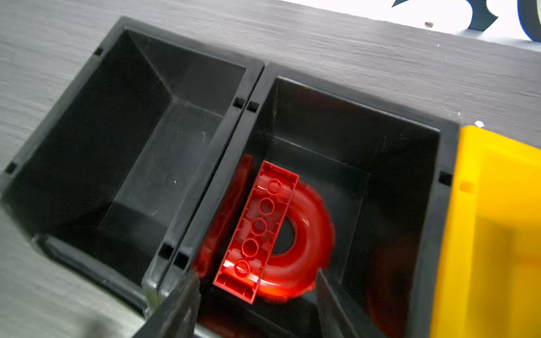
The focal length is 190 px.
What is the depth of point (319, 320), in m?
0.082
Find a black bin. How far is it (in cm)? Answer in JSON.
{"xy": [113, 168], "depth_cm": 17.2}
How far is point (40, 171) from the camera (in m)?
0.123
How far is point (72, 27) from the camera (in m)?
0.264
